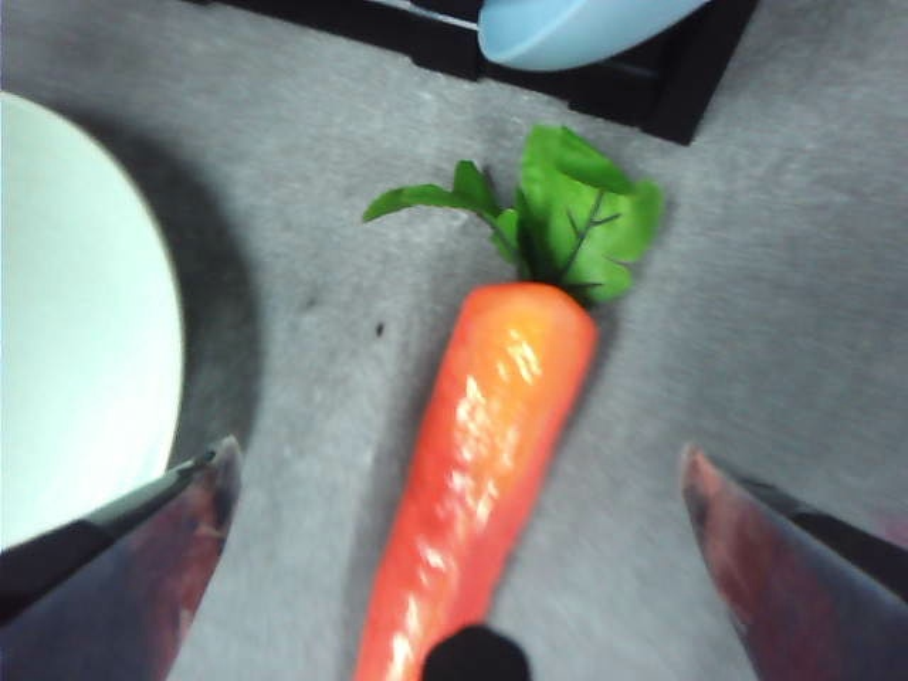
| lateral and vertical fingertip move to the green plate at column 71, row 314 (centimetres) | left 12.8; up 0.4 |
| TCP advance needed to reach the carrot at column 490, row 427 (centimetres) | 2.6 |
| sideways alignment to the carrot at column 490, row 427 (centimetres) | right 0.6 |
| the green plate at column 71, row 314 along-axis offset from the jaw tips (centimetres) | 8.3 |
